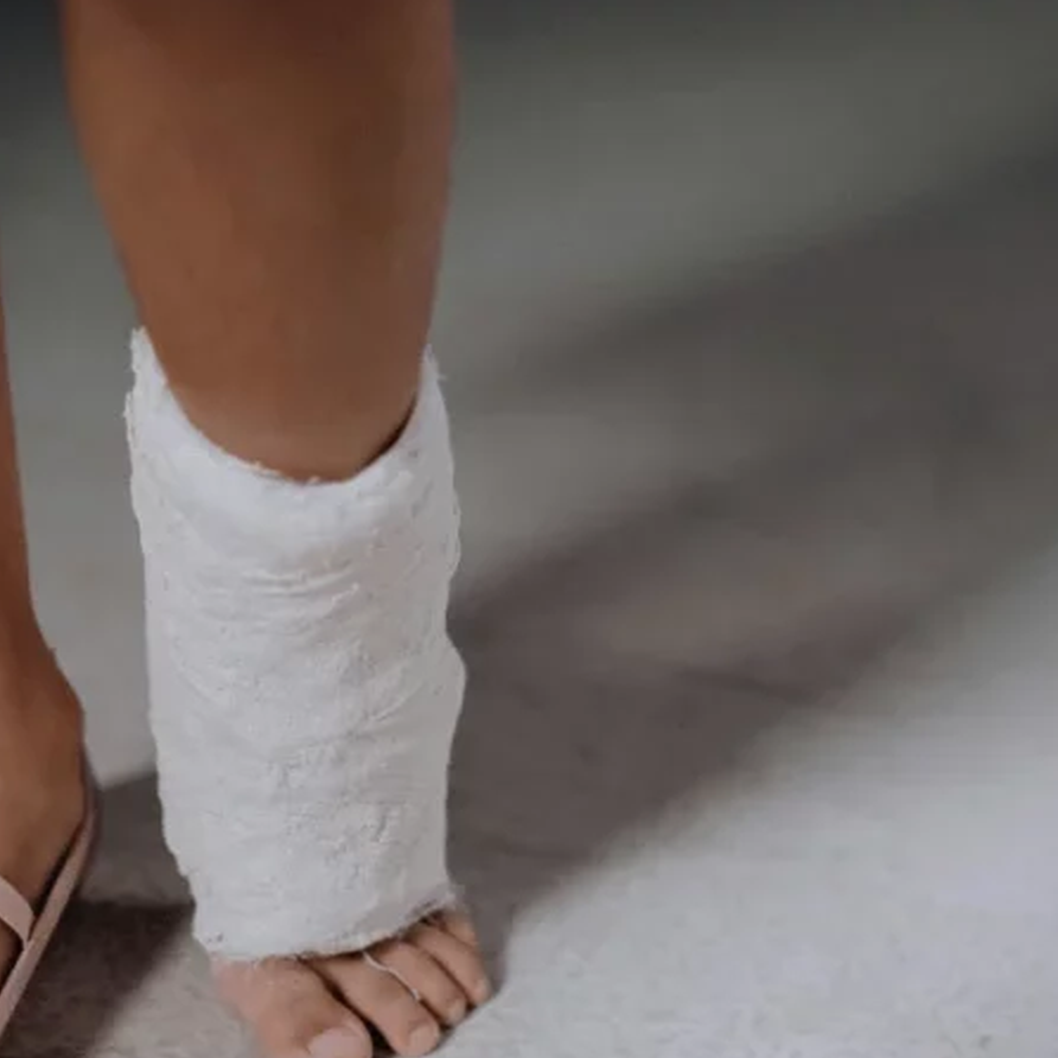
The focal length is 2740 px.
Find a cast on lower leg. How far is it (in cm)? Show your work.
Position in the image: (297, 677)
Edges: (141, 335), (326, 954)
Size in pixels = sqrt((326 - 141)^2 + (954 - 335)^2) = 646 px
Real size: about 17.3 cm
Depth = focal length * real size / size in pixels = 2740 * 17.3 / 646 = 73.4 cm
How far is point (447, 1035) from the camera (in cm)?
81.7
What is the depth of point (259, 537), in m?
0.692
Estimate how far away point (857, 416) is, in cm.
110.4
